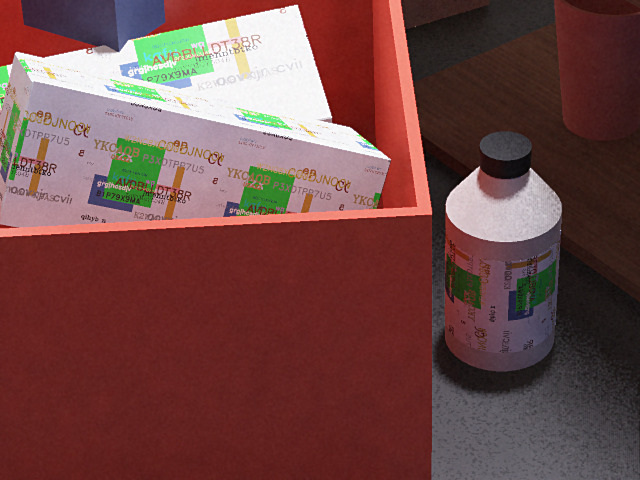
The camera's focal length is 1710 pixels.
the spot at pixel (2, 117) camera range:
90.1 centimetres
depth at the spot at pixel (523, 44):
133.3 centimetres
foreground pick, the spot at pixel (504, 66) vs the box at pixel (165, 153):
the box at pixel (165, 153)
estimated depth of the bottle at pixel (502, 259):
99.5 centimetres
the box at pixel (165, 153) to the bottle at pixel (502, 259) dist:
23.1 centimetres
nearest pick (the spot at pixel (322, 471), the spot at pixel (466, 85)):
the spot at pixel (322, 471)
